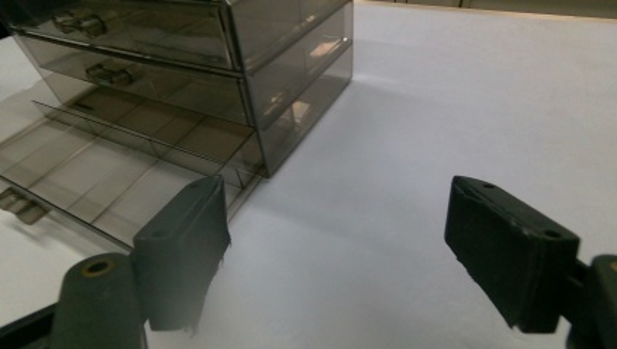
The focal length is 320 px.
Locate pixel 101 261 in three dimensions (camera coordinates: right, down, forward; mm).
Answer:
(-43, 18, 65)

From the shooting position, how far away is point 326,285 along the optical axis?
0.480 ft

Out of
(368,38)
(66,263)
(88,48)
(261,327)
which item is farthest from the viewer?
(368,38)

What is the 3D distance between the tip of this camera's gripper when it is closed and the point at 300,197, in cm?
7.4

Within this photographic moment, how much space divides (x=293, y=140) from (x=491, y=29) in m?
0.242

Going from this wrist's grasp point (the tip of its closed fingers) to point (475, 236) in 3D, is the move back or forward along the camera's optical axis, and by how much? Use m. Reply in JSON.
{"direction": "back", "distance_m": 0.030}

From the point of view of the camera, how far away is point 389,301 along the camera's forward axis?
0.139 metres

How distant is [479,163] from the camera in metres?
0.188

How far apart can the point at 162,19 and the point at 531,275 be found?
17.6 cm

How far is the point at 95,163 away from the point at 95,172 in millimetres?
10

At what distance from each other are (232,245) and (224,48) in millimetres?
98

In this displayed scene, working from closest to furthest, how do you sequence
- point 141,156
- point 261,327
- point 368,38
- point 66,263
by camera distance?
1. point 261,327
2. point 66,263
3. point 141,156
4. point 368,38

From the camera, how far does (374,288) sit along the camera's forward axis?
0.470ft

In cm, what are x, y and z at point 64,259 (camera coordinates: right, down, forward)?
(-13.2, 4.6, 17.0)

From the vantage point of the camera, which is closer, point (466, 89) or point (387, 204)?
point (387, 204)

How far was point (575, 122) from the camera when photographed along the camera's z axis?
0.204 m

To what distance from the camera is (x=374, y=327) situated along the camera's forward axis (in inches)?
5.19

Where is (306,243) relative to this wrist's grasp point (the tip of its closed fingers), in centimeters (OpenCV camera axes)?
(-1.0, 2.9, 5.1)

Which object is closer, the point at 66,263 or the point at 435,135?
the point at 66,263

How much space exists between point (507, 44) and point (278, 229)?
0.268 meters

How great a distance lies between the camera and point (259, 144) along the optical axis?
6.97 inches

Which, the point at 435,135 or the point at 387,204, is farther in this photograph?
the point at 435,135

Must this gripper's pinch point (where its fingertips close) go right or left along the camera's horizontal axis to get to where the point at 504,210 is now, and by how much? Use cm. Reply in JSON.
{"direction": "right", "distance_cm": 3.7}

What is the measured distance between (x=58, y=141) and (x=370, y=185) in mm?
243

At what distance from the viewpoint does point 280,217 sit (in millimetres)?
176

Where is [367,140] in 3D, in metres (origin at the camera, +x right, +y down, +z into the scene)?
(0.040, -0.023, 0.213)

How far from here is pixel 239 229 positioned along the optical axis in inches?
6.82
